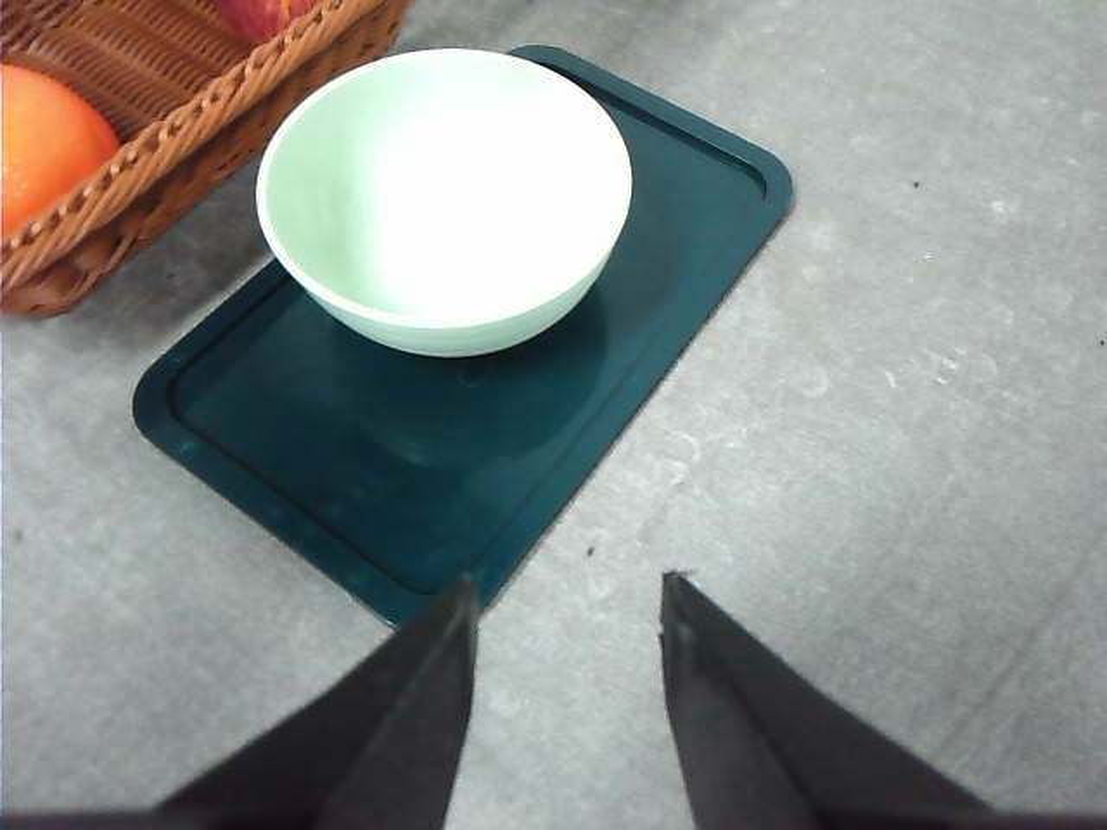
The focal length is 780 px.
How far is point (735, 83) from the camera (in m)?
0.401
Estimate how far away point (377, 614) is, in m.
0.265
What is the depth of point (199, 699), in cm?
25.8
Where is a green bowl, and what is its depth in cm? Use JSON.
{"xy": [443, 194], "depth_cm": 33.5}
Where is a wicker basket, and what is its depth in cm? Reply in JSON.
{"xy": [217, 108], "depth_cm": 29.7}
